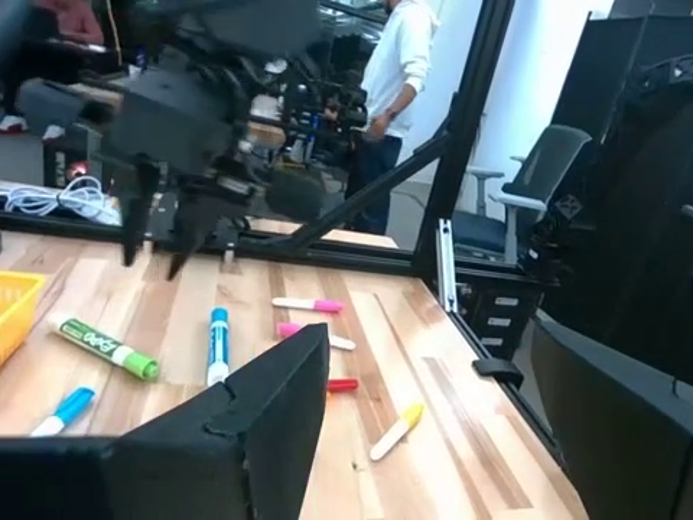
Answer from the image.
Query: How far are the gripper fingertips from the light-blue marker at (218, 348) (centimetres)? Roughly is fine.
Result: 39 centimetres.
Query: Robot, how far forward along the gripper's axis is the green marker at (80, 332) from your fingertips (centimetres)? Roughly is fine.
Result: 28 centimetres.
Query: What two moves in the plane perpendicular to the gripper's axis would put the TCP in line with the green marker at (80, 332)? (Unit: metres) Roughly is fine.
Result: 0.30 metres left and 0.15 metres down.
